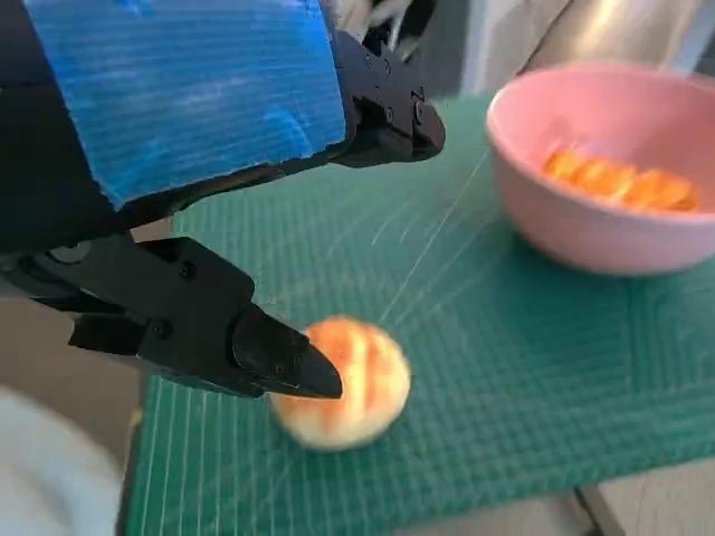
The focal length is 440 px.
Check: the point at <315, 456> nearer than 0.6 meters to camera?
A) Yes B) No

A) Yes

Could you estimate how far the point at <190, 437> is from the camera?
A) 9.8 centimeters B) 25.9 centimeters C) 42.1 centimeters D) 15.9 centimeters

B) 25.9 centimeters

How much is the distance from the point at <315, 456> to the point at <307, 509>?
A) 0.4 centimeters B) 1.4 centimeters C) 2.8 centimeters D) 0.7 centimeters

C) 2.8 centimeters

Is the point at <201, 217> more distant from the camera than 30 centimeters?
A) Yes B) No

A) Yes

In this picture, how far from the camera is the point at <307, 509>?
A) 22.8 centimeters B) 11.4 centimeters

A) 22.8 centimeters

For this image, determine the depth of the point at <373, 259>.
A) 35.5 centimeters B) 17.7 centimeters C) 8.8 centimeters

A) 35.5 centimeters

